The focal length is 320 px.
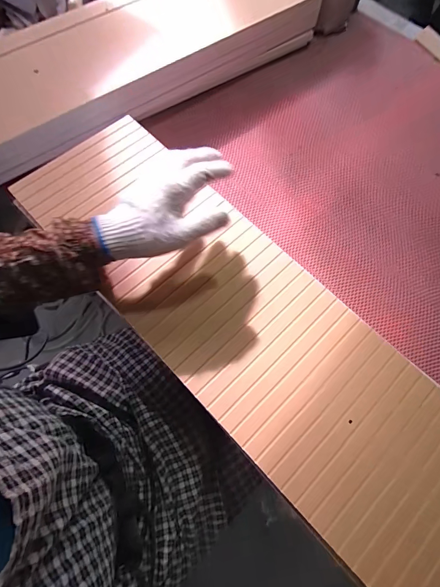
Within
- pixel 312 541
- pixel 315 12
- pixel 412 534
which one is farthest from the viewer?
pixel 312 541

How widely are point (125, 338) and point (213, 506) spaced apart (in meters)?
0.31

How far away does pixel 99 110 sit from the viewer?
1.828 ft

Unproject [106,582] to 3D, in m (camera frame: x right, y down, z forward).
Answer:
(-0.107, 0.277, 0.299)

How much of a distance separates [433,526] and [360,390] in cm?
15.4

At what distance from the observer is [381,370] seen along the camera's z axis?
384 millimetres

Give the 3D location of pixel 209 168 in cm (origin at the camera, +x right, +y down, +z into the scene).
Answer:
(-1.0, -14.2, 37.4)

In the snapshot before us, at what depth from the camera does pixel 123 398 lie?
51.4cm

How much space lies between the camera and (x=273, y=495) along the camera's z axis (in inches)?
38.75

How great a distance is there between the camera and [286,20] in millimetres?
641

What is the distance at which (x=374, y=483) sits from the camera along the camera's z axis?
34.0cm

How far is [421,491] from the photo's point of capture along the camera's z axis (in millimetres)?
334

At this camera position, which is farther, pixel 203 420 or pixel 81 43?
pixel 81 43

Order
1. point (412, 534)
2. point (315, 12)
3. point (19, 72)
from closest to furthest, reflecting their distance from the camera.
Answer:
point (412, 534) < point (19, 72) < point (315, 12)

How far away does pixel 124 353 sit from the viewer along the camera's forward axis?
0.55 metres

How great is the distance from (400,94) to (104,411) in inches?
32.15

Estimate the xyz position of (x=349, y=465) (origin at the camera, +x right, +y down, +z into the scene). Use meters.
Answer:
(0.148, 0.197, 0.347)

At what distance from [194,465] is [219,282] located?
0.27 metres

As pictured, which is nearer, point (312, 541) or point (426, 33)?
point (426, 33)

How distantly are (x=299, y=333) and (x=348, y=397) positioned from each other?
9.6 centimetres

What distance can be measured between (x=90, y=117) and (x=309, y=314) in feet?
1.59

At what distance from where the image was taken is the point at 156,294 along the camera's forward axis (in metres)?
0.43

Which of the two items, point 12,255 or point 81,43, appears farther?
point 81,43
